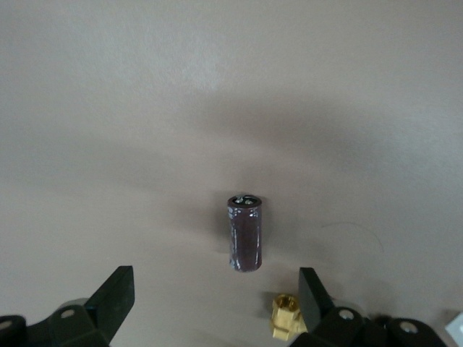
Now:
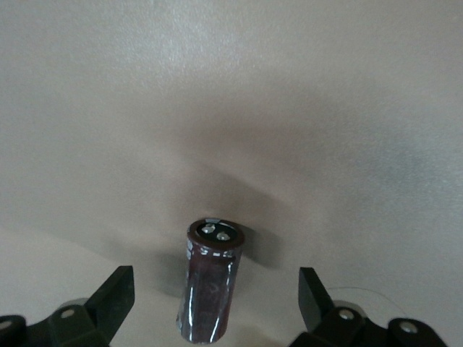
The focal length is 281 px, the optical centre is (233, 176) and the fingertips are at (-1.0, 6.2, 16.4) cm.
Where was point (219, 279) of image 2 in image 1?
[251, 227]
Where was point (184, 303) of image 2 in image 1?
[233, 248]
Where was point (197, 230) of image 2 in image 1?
[233, 201]
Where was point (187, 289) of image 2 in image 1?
[233, 237]
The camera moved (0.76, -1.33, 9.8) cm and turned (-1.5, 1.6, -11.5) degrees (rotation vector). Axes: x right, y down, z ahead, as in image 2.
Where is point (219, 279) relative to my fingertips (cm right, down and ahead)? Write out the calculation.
In image 1: (251, 227)
Lens distortion: small
Corrected for the turn = (251, 227) rotated by (1.5, -1.6, 11.5) degrees = (233, 221)
Shift in y = 221 − 279 = -58 px
Pixels from centre = 221 − 176 = 45 px
Depth = (focal length × move down − pixels from centre × move ahead) / shift = (281 × (-1.33) − 45 × 9.8) / (-58) = (-373.73 − 441) / (-58) = -814.73 / (-58) = 14.0 cm
Right of the camera = (x − centre x) × depth / focal length = (219 − 233) × 14.0 / 281 = -0.7 cm
Down from the camera = (y − centre y) × depth / focal length = (279 − 176) × 14.0 / 281 = 5.1 cm
Offset = (right, down, depth) − fingertips = (-0.7, 5.1, 14.0) − (-1.0, 6.2, 16.4) = (0.3, -1.1, -2.4) cm
Between the fingers? maybe
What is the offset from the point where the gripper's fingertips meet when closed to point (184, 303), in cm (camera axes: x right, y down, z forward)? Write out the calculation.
In image 1: (233, 248)
Lens distortion: small
Corrected for the turn = (233, 248) rotated by (1.5, -1.6, 11.5) degrees = (212, 238)
Shift in y = 238 − 303 = -65 px
Pixels from centre = 238 − 176 = 62 px
Depth = (focal length × move down − pixels from centre × move ahead) / shift = (281 × (-1.33) − 62 × 9.8) / (-65) = (-373.73 − 607.6) / (-65) = -981.33 / (-65) = 15.1 cm
Right of the camera = (x − centre x) × depth / focal length = (184 − 233) × 15.1 / 281 = -2.6 cm
Down from the camera = (y − centre y) × depth / focal length = (303 − 176) × 15.1 / 281 = 6.8 cm
Offset = (right, down, depth) − fingertips = (-2.6, 6.8, 15.1) − (-1.0, 6.2, 16.4) = (-1.6, 0.6, -1.3) cm
Between the fingers? yes
